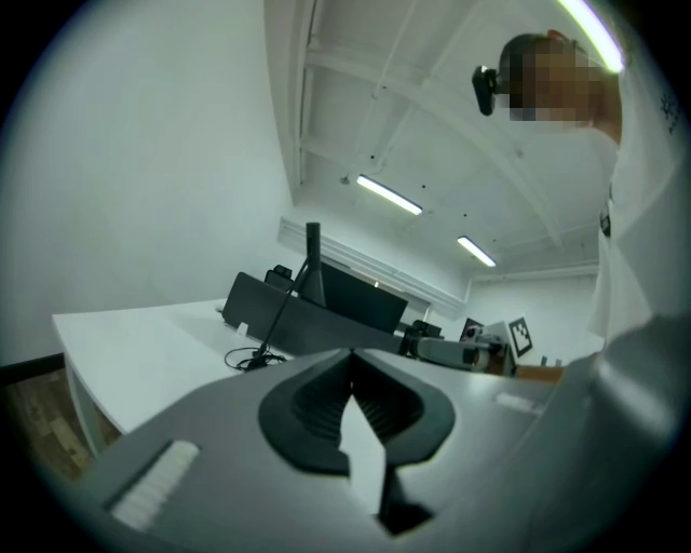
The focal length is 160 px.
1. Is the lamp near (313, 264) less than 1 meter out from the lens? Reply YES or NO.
YES
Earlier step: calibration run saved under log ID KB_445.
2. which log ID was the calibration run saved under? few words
Log ID KB_445
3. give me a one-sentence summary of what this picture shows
A fisheye view past dark gripper jaws into a white-walled room with a white table, dark equipment and cables, and a person in a white top with a blurred face on the right.
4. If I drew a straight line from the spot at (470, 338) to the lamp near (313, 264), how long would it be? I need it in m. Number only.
0.46
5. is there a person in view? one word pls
Yes
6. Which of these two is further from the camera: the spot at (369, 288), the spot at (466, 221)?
spot at (466, 221)
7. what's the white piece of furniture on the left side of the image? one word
Table
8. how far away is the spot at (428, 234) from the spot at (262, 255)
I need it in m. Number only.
3.82
